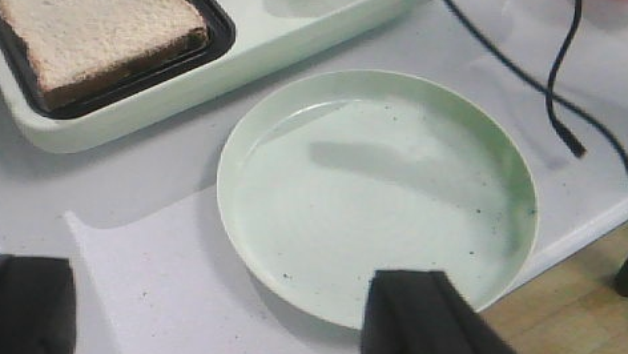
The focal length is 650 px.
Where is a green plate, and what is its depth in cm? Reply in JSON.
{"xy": [355, 173], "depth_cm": 41.2}
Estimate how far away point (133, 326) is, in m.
0.365
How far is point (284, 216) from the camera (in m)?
0.396
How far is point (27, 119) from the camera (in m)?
0.377
